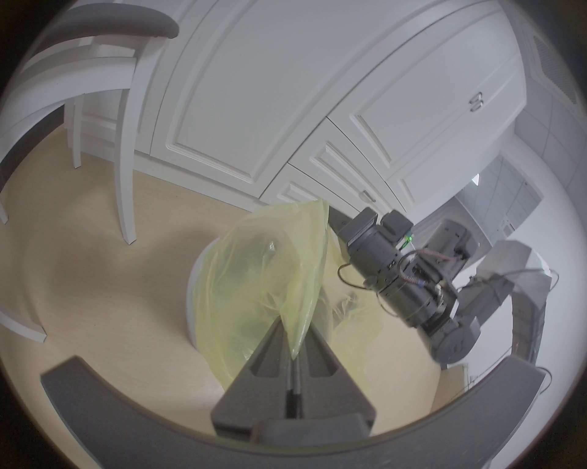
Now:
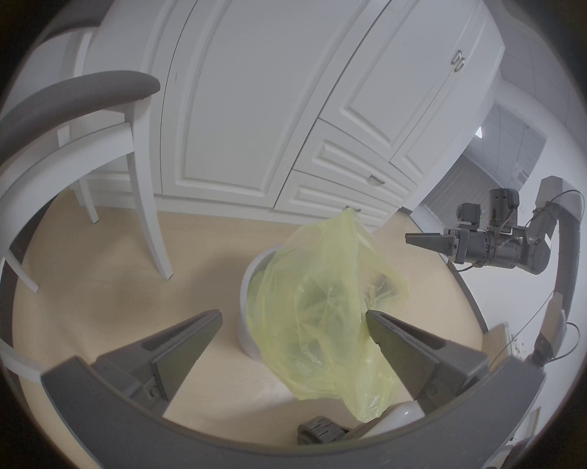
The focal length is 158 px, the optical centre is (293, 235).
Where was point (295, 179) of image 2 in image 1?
[288, 174]
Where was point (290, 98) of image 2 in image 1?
[304, 90]
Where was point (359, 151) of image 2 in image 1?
[358, 162]
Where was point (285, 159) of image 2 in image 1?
[283, 150]
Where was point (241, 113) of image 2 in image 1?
[251, 91]
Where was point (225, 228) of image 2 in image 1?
[203, 207]
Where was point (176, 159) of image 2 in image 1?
[172, 121]
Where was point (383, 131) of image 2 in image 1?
[386, 149]
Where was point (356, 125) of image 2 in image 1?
[361, 136]
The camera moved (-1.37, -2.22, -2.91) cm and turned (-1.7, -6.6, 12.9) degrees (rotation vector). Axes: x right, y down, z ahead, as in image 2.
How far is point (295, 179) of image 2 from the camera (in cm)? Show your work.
Same point in image 1: (288, 174)
Lens distortion: small
Without the rotation = (288, 174) rotated by (1.7, 6.6, -12.9) degrees = (292, 169)
Parallax in y = 169 - 179 = -10 px
Pixels from centre = 169 - 235 = -66 px
Depth = (focal length · move down - pixels from centre · move ahead) / parallax = (158 · (-2.22) - (-66) · (-2.91)) / (-10) = (-350.76 - 192.06) / (-10) = -542.82 / (-10) = 54.3 cm
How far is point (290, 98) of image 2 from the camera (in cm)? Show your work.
Same point in image 1: (304, 90)
Lens distortion: too large to triangulate
Depth by eye ≈ 33.0 cm
